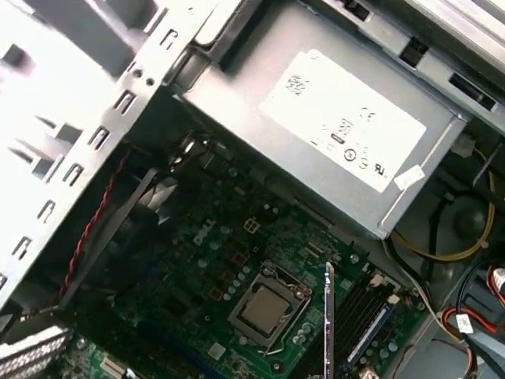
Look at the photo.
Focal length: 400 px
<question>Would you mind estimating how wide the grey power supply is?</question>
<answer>Close to 3.1 inches.</answer>
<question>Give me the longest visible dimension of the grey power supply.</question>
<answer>That's around 4.7 inches.</answer>
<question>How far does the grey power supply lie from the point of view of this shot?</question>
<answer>Approximately 8.2 inches.</answer>
